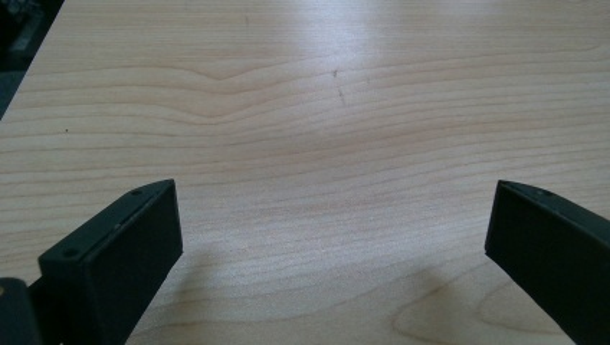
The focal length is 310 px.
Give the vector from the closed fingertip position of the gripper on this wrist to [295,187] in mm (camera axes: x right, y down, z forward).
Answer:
(-13, -2, 10)

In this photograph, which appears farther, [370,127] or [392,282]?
[370,127]

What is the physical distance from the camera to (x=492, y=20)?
0.195 meters

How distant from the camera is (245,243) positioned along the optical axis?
11.1 cm

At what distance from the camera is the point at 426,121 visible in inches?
5.75

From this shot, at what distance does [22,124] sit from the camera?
0.134 m

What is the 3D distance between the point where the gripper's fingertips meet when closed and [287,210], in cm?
1.8

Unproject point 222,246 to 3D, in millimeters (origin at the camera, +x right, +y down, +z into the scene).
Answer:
(-29, 26, 110)

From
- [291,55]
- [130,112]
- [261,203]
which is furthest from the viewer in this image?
[291,55]

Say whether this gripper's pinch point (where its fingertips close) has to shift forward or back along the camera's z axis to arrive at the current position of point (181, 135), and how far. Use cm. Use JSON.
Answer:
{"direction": "forward", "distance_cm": 2.1}

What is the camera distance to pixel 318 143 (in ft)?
0.447

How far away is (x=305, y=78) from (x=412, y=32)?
0.253 ft

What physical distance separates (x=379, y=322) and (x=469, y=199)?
62 millimetres

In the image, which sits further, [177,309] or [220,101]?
[220,101]

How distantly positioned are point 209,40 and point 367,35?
0.090m

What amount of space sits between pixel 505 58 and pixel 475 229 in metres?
0.114

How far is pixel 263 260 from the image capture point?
108 mm

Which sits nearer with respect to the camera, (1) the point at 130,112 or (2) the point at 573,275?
(2) the point at 573,275

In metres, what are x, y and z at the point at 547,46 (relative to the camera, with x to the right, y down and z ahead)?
(0.143, -0.074, 0.183)

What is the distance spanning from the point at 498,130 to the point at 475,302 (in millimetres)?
83

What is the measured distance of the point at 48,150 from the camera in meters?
0.127

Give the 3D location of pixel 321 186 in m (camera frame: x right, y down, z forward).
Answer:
(0.006, 0.005, 0.124)

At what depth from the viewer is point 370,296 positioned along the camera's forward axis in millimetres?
103

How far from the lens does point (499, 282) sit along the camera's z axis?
10.7 cm

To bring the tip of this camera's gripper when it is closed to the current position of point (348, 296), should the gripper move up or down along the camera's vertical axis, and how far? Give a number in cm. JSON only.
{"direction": "down", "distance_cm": 3.3}

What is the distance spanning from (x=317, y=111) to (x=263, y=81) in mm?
32

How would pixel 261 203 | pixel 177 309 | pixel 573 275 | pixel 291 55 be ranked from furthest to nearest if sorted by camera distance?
pixel 291 55
pixel 261 203
pixel 177 309
pixel 573 275
